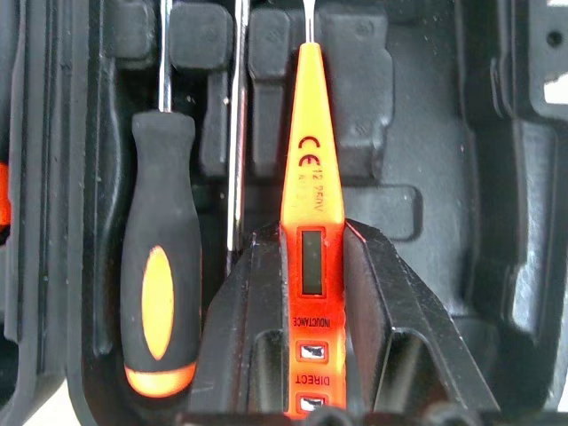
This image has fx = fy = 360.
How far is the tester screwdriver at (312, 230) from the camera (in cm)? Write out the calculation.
Actual span ≈ 1.7 cm
Edges: (279, 230), (343, 230)
Apparent span = 343 - 279 = 64 px
Distance from the camera = focal length · actual span / apparent span = 360 · 1.7 / 64 = 9.6 cm
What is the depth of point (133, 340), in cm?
9.8
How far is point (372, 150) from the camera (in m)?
0.102
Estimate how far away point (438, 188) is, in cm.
11.9
